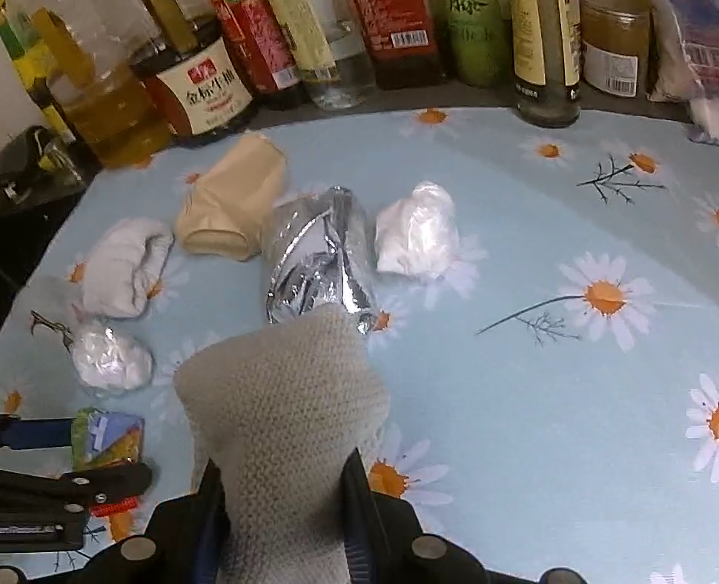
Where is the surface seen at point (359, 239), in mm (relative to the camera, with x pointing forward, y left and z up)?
(237, -1, 27)

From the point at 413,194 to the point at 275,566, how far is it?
0.196 metres

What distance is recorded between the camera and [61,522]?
0.133 m

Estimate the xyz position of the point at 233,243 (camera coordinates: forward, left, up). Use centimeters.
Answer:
(28.5, 8.0, 3.2)

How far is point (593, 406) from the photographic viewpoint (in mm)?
193

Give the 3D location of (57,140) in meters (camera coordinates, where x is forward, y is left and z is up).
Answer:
(0.450, 0.359, 0.203)

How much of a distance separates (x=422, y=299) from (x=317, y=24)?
9.54 inches

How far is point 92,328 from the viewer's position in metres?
0.240

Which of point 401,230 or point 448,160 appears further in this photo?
point 448,160

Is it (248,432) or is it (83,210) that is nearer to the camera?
(248,432)

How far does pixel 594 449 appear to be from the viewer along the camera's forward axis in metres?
0.181

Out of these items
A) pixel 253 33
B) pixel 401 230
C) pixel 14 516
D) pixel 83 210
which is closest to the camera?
pixel 14 516

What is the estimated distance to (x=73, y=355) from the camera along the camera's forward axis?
0.232m

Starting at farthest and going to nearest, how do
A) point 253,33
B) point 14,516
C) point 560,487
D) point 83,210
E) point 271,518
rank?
point 83,210, point 253,33, point 560,487, point 14,516, point 271,518

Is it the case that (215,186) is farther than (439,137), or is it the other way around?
(439,137)

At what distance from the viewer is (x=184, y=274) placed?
1.034 feet

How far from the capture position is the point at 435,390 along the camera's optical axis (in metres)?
0.218

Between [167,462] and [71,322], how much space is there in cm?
12.2

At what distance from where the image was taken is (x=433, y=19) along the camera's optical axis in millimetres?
346

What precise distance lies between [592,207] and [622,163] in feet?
0.198

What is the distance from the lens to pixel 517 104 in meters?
0.334

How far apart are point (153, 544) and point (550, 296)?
0.224 meters
